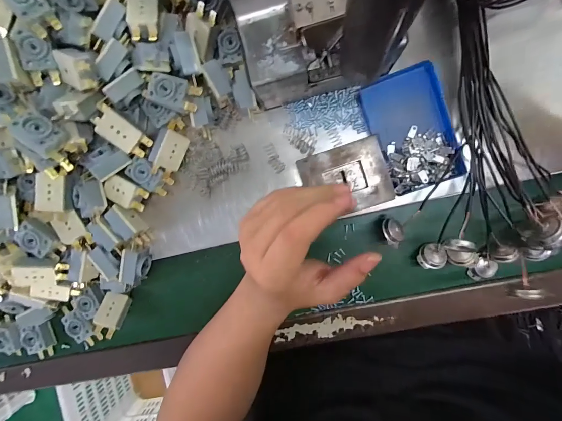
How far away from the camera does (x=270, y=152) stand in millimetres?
318

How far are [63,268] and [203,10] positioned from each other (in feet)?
0.997

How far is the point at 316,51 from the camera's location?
0.232m

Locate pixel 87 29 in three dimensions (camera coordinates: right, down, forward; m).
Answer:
(-0.174, -0.162, 0.273)

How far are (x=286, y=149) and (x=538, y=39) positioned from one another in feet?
0.885

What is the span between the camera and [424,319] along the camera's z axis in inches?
13.28

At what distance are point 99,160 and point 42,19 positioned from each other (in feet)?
0.404

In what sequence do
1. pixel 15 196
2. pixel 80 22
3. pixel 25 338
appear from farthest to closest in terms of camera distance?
1. pixel 25 338
2. pixel 15 196
3. pixel 80 22

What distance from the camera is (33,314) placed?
1.205 ft

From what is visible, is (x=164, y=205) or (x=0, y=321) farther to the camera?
(x=0, y=321)

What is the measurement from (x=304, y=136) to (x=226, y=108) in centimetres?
8.6

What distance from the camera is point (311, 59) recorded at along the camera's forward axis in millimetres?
232

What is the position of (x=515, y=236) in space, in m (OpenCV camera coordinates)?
(0.234, 0.026, 0.303)

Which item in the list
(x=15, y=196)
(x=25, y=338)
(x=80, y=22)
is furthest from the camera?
(x=25, y=338)

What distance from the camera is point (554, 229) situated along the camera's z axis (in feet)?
0.790

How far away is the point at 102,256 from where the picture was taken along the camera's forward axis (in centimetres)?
32.5

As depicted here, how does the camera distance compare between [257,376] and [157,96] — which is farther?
[257,376]

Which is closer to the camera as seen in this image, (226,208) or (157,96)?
(157,96)

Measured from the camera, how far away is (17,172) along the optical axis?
29.7 centimetres

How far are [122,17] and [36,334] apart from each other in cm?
38.7

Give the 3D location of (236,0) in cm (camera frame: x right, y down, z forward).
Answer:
(-3.2, -15.1, 21.8)

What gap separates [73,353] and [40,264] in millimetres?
156

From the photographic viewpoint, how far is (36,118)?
0.270 m
